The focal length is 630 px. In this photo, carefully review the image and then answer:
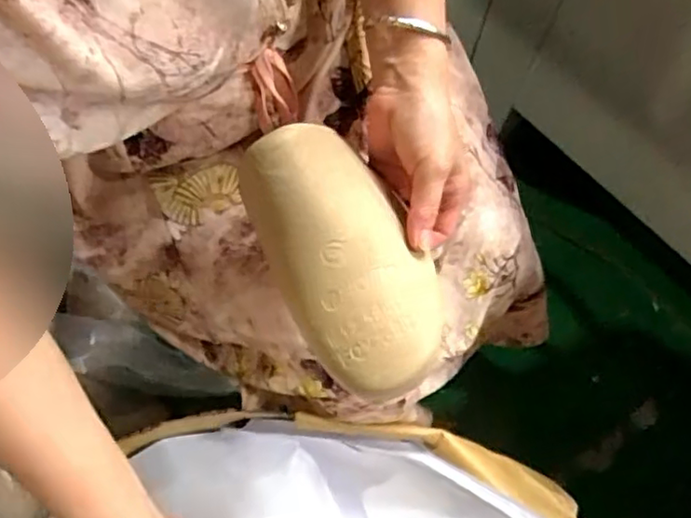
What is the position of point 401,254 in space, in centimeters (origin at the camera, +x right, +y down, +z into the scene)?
(3.9, -0.3, 43.0)

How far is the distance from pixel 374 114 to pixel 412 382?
0.19m

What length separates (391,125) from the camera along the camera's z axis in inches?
16.96

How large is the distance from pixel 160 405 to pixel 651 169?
0.81 meters

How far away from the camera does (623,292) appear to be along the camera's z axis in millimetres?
1081

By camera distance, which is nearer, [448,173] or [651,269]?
[448,173]

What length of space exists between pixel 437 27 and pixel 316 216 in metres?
0.15

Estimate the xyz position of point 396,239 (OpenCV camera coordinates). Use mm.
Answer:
(35, -13, 431)

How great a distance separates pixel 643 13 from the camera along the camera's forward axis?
0.71 metres

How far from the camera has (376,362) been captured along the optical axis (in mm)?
420

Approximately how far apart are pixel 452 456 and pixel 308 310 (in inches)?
9.86

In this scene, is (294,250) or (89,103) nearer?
(89,103)

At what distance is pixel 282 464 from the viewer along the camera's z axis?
625 millimetres

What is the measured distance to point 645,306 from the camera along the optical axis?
3.496 ft

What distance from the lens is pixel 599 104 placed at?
2.702 feet

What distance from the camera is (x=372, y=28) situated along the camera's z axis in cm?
43.1

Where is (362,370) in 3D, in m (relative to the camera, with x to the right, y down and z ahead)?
(0.012, 0.074, 0.420)

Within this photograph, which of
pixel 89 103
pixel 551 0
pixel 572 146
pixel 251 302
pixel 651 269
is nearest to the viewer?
pixel 89 103

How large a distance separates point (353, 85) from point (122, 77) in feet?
0.92

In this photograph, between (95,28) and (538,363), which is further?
(538,363)

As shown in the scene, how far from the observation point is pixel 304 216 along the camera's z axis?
1.331 feet

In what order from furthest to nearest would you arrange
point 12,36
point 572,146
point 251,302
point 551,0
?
point 572,146
point 551,0
point 251,302
point 12,36

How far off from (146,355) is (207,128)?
1.782 feet
